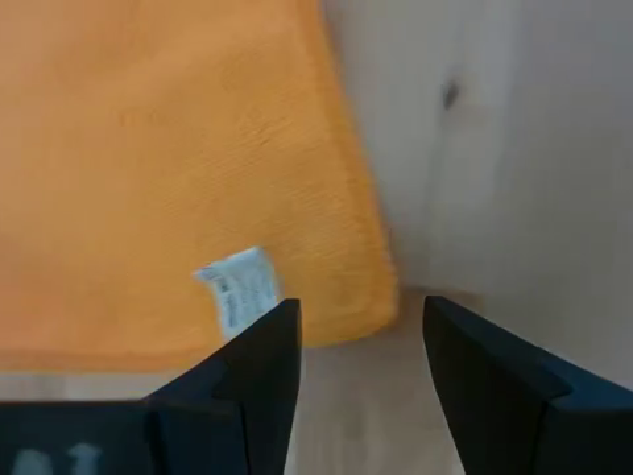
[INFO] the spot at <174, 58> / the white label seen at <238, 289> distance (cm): 7.0
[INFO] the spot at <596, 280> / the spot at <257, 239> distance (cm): 8.9
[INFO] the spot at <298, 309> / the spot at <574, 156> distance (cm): 7.5
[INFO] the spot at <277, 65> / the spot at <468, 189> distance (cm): 6.1
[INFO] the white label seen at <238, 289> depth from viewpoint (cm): 12.4
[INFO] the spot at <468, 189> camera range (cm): 10.8
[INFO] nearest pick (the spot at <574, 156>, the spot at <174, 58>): spot at <574, 156>
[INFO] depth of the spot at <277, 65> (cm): 11.7
